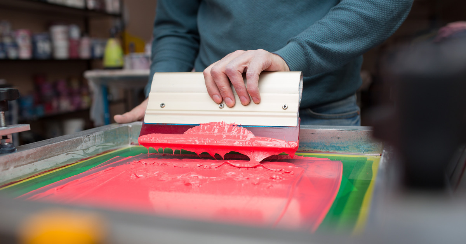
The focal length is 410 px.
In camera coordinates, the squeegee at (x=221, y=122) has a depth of 65.9 cm.
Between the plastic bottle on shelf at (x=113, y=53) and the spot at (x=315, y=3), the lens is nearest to the spot at (x=315, y=3).
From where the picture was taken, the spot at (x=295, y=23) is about 79.3 cm away.
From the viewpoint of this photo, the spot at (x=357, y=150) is 67.9 cm away.
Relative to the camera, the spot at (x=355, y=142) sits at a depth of 68.0 cm.
